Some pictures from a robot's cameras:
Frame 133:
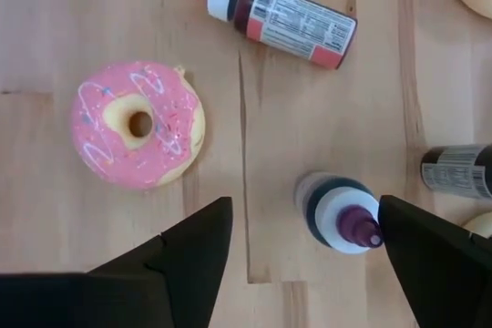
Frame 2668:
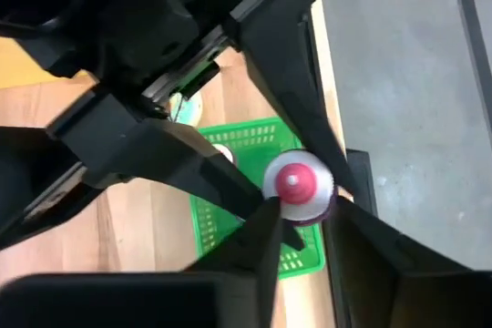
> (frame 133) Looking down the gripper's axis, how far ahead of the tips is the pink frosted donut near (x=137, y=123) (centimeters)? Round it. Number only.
10
